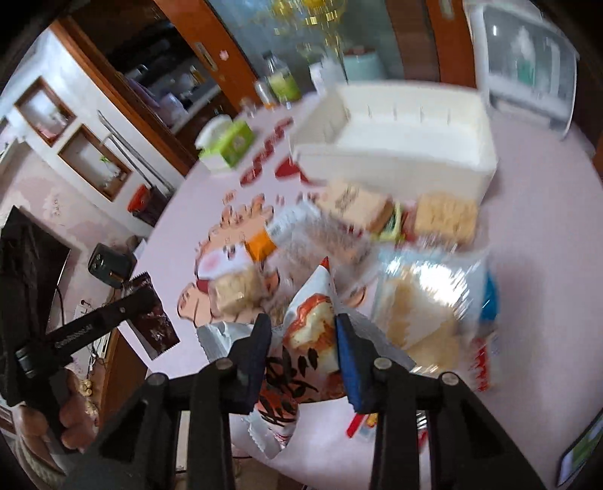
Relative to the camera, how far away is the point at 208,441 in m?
0.041

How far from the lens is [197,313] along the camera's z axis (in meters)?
0.364

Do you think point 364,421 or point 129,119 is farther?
point 129,119

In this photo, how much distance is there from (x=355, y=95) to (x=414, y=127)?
0.146 m

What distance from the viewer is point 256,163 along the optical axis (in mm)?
504

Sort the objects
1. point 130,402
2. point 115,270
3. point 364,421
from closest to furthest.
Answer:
point 130,402 < point 364,421 < point 115,270

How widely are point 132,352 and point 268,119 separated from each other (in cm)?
158.2

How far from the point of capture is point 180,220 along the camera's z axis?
1.734 ft

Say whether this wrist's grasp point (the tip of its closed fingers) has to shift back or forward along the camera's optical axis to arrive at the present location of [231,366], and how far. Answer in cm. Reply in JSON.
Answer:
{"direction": "back", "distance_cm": 5.6}

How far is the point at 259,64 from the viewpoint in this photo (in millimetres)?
568

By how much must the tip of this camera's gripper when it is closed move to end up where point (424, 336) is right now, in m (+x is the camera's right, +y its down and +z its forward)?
(0.120, 0.040, 0.067)

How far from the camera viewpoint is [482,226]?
24.4 cm

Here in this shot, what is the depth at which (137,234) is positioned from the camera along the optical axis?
140.7cm

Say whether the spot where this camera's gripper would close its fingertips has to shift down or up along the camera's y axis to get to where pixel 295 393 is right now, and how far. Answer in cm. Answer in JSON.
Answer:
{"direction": "down", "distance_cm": 2.9}

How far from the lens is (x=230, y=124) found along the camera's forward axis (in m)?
0.525

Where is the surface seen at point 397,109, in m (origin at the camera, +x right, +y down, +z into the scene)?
(0.203, -0.318, 0.382)

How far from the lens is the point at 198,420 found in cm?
4.7

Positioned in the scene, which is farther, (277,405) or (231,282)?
(231,282)

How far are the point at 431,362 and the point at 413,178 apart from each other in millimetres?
227

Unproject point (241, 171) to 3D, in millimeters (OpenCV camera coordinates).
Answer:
(-147, -213, 515)

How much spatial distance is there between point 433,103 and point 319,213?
0.334 meters

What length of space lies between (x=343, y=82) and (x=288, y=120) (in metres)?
0.190

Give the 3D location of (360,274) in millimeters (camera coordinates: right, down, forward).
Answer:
(69, 17, 266)

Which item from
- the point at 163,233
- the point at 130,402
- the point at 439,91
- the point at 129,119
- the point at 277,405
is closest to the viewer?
the point at 130,402

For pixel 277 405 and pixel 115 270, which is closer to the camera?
pixel 277 405

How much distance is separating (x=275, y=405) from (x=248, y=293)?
0.715ft

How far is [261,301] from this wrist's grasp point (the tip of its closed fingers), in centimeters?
20.5
